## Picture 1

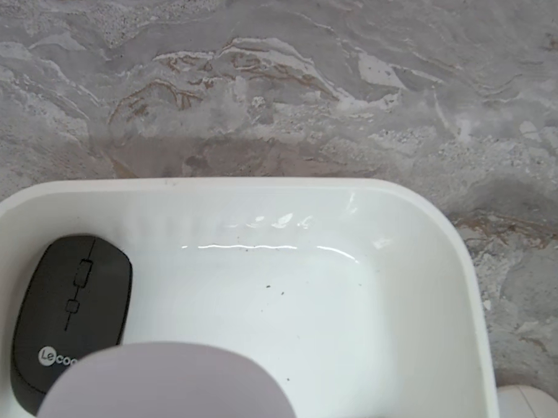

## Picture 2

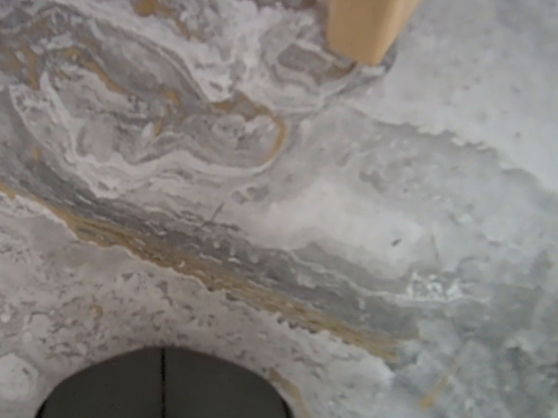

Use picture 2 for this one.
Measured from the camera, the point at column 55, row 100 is 8.4 cm away.
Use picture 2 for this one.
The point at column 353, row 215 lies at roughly 9.9 cm from the camera.
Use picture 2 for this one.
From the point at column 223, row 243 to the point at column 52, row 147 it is 4.3 cm.
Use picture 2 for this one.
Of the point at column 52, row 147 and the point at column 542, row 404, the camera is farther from the point at column 542, row 404.
